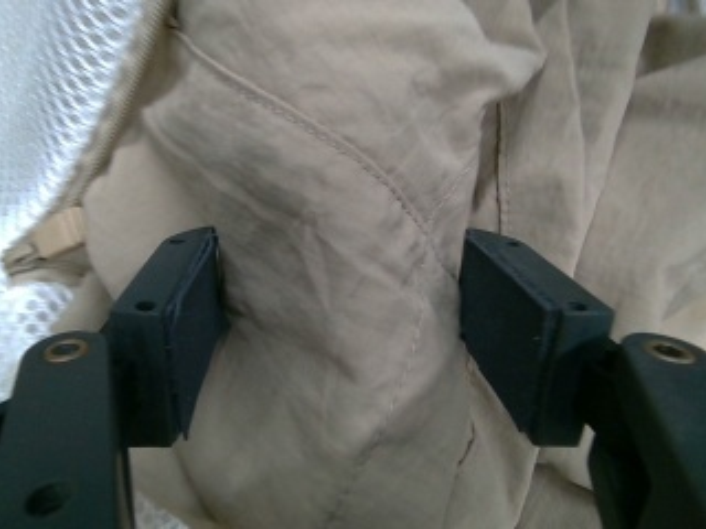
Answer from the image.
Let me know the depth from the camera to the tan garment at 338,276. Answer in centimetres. ~8.3 centimetres
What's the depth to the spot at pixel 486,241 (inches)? ~3.8 inches
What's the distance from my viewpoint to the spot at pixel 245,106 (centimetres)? ~8.1 centimetres
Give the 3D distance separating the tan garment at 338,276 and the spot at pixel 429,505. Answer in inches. ~2.0 inches
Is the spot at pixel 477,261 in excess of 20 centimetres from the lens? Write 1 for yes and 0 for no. 0
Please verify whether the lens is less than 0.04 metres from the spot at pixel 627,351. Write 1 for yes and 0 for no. 0
